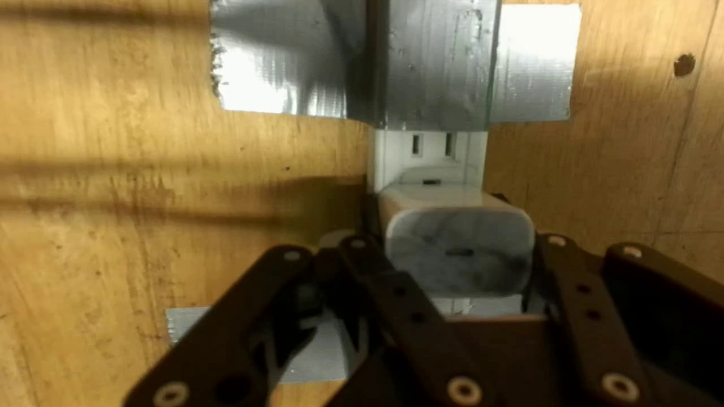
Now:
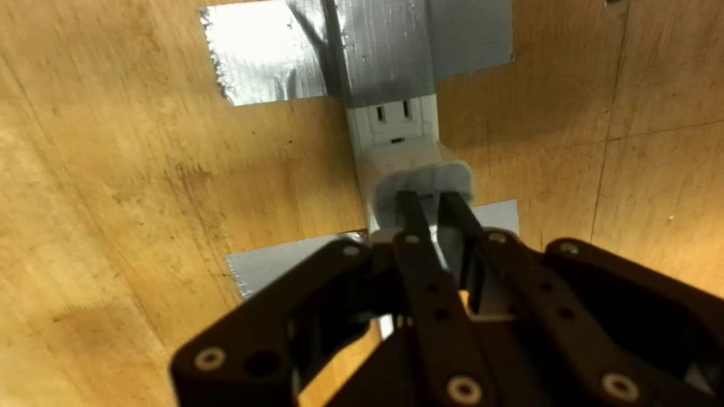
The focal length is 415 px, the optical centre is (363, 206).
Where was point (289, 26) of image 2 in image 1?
[317, 24]
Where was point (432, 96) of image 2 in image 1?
[483, 133]
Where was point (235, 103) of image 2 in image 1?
[228, 105]
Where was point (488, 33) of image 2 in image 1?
[546, 81]
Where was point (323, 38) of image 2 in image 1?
[356, 46]
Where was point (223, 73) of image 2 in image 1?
[221, 64]
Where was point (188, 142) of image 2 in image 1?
[153, 146]
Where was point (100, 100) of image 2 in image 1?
[47, 68]
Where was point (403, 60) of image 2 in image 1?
[456, 82]
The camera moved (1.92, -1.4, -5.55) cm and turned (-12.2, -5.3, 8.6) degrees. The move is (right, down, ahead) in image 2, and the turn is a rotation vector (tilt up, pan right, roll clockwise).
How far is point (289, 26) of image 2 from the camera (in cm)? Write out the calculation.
Same point in image 1: (317, 24)
Lens distortion: small
Without the rotation = (317, 24) rotated by (12.2, 5.3, -8.6) degrees = (315, -84)
Parallax in y = -84 - 26 = -110 px
Pixels from centre = -84 - 206 = -290 px
Depth = (focal length * move down - pixels from centre * move ahead) / parallax = (415 * (-1.4) - (-290) * (-5.55)) / (-110) = (-581 - 1609.5) / (-110) = -2190.5 / (-110) = 19.9 cm
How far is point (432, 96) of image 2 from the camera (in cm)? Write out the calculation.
Same point in image 1: (483, 133)
Lens distortion: small
Without the rotation = (483, 133) rotated by (12.2, 5.3, -8.6) degrees = (515, 10)
Parallax in y = 10 - 96 = -86 px
Pixels from centre = 10 - 206 = -196 px
Depth = (focal length * move down - pixels from centre * move ahead) / parallax = (415 * (-1.4) - (-196) * (-5.55)) / (-86) = (-581 - 1087.8) / (-86) = -1668.8 / (-86) = 19.4 cm
